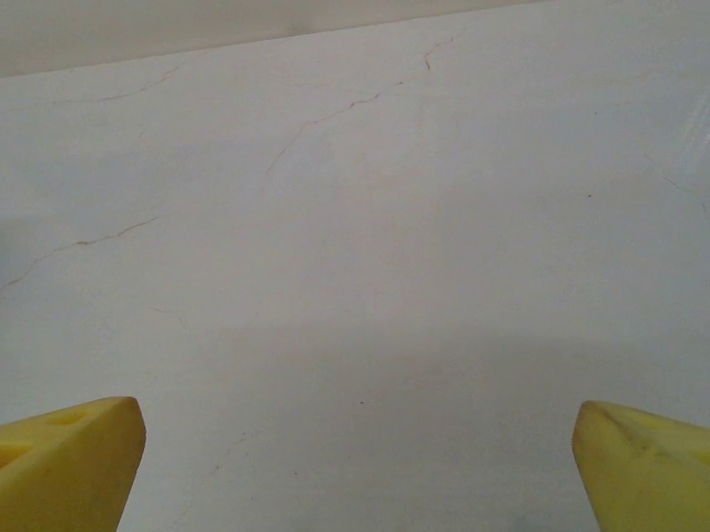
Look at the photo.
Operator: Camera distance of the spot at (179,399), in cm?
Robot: 17.7 cm, roughly.
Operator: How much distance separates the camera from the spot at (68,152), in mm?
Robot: That's 314 mm.
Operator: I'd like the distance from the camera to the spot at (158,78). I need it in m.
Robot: The camera is 0.365 m from the spot at (158,78).
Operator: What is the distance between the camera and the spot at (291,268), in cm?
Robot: It's roughly 21.1 cm from the lens.
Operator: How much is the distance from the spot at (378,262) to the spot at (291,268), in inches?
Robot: About 1.7 in apart.
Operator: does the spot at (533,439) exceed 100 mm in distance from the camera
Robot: Yes.
